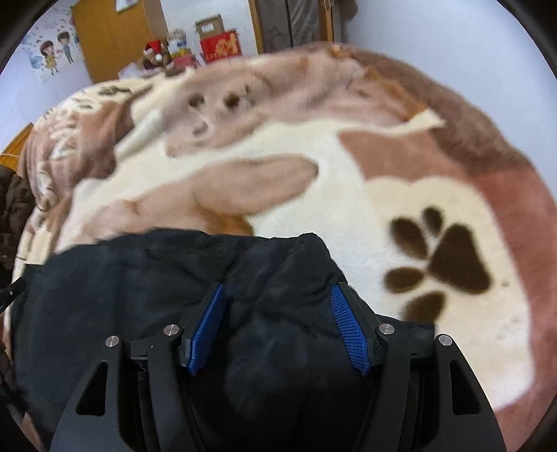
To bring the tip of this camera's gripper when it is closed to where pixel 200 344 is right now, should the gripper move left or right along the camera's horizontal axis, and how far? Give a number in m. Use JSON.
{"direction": "left", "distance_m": 0.031}

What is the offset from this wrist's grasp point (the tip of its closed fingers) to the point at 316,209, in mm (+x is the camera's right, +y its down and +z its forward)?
(37, -60, 74)

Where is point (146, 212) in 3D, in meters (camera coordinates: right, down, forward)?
(-0.173, -0.028, 0.245)

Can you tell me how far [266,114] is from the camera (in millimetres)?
323

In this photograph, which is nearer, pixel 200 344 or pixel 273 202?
pixel 200 344

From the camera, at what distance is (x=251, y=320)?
11.3cm

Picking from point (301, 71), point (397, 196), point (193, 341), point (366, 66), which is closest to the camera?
point (193, 341)

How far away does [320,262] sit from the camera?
126 mm

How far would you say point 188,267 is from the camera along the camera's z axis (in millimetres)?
127

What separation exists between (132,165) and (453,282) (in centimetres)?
50.7

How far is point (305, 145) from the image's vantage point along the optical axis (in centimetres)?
26.7

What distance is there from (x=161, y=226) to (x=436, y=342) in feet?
0.872

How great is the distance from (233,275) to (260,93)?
1.162 feet

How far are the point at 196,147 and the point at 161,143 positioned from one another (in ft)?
0.341

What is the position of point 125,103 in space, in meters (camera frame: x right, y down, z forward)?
(-0.370, -0.319, 0.350)

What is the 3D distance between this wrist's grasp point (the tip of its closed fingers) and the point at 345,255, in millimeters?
77

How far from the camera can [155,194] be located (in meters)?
0.264

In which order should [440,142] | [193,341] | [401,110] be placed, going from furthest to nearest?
1. [401,110]
2. [440,142]
3. [193,341]

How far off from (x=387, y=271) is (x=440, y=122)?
0.278 m

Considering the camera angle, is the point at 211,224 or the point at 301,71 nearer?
the point at 211,224

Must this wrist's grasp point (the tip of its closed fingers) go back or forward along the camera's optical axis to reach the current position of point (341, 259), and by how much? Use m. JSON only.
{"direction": "forward", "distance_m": 0.046}

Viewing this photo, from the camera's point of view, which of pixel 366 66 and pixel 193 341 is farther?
pixel 366 66

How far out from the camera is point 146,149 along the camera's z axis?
1.138 ft

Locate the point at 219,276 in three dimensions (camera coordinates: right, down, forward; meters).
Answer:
(-0.035, 0.026, 0.125)

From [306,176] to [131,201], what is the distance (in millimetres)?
259

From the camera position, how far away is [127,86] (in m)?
0.443

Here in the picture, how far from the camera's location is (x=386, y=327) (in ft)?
0.235
